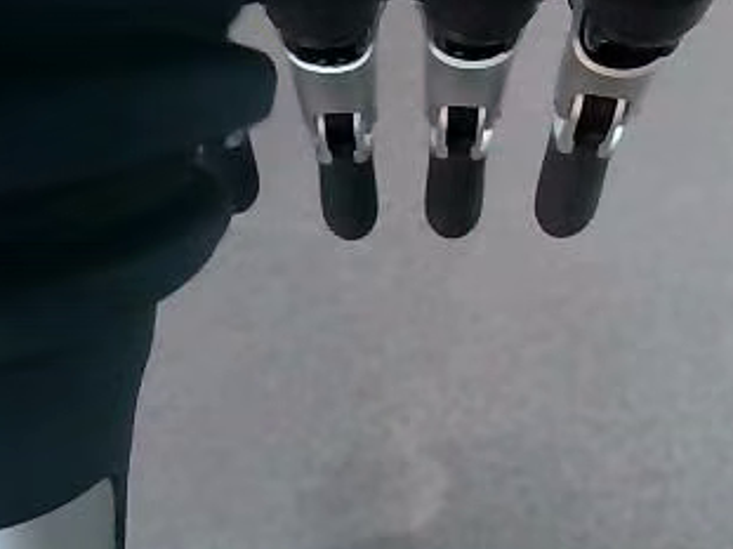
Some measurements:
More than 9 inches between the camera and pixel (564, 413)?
Yep
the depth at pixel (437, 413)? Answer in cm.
52.7
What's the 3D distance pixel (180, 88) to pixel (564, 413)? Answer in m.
0.488
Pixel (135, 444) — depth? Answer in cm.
53.5
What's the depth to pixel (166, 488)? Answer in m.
0.521
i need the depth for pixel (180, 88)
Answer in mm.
75
